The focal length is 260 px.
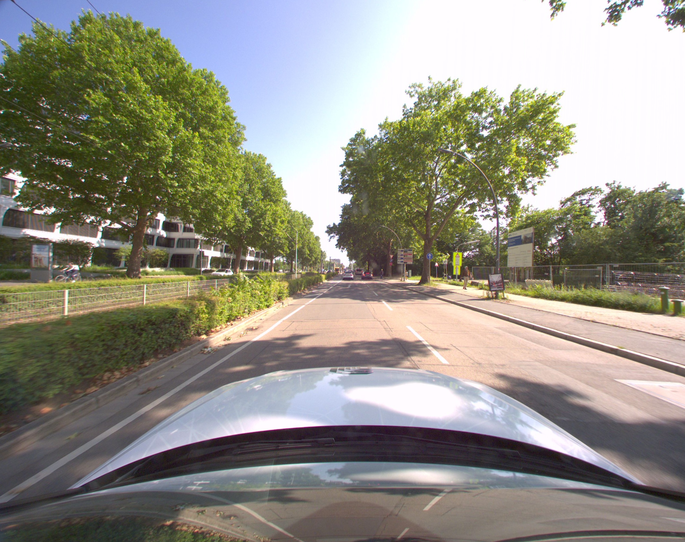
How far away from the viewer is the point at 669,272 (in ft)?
77.3

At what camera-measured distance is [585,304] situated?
39.7 ft

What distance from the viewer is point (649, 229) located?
23.1 meters

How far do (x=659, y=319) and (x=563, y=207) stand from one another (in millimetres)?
29465

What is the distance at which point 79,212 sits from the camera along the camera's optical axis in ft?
76.9

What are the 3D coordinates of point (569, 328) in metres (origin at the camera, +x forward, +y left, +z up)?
(7.27, -6.30, -1.64)

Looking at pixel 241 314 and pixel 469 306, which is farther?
pixel 469 306

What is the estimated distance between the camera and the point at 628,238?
23550 mm

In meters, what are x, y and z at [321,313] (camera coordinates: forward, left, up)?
(9.66, 0.98, -1.64)

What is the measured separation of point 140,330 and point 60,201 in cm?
2827

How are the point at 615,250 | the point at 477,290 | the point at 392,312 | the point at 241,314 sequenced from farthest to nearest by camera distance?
the point at 615,250 > the point at 477,290 > the point at 392,312 > the point at 241,314

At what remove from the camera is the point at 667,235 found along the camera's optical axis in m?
24.0

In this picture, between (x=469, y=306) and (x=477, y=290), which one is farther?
(x=477, y=290)

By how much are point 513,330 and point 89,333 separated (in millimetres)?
9215

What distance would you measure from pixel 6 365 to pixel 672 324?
1370 centimetres

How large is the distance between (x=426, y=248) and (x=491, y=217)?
30.4 ft

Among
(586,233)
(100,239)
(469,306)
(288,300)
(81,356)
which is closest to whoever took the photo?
(81,356)

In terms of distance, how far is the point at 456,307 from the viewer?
13.0 m

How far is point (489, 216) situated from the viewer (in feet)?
57.2

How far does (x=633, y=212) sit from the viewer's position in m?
24.6

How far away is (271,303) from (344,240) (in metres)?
40.4

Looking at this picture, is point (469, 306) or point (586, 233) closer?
point (469, 306)

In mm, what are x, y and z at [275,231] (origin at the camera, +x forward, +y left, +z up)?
(49020, 13801, 7193)
